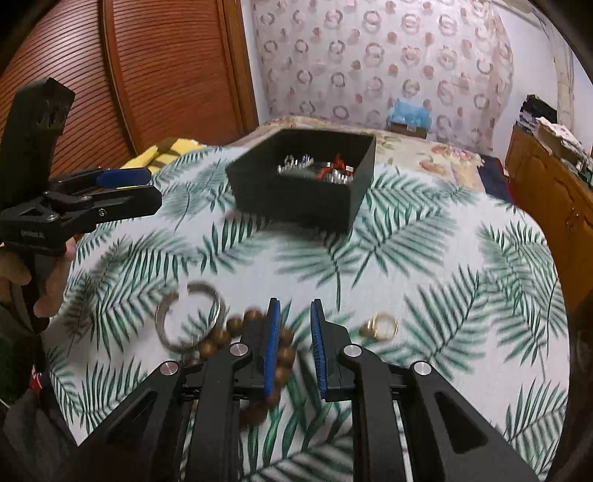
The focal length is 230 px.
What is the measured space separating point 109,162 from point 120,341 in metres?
0.890

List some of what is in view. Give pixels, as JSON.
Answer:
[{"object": "open silver cuff bangle", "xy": [191, 316]}, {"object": "brown wooden bead bracelet", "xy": [222, 335]}, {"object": "small gold ring", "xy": [381, 326]}]

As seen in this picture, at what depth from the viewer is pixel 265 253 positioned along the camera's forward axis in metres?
0.203

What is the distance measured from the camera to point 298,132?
27.6cm

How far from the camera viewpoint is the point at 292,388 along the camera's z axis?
0.123 m

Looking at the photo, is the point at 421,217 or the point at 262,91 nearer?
the point at 421,217

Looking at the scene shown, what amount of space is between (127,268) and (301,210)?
0.206 meters

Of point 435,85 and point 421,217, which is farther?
point 435,85

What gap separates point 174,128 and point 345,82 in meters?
1.513

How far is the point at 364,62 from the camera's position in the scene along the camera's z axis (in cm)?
136.3

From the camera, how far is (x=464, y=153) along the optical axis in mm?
946

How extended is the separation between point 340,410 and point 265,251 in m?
0.144

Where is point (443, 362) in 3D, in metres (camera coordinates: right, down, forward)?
(0.100, 0.076, 0.117)

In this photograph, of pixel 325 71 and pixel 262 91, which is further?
pixel 262 91

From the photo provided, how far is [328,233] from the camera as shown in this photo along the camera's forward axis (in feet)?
0.696

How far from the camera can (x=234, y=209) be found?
10.11 inches

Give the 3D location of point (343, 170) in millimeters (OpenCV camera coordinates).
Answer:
(60, -99, 268)

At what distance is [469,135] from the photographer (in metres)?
1.328
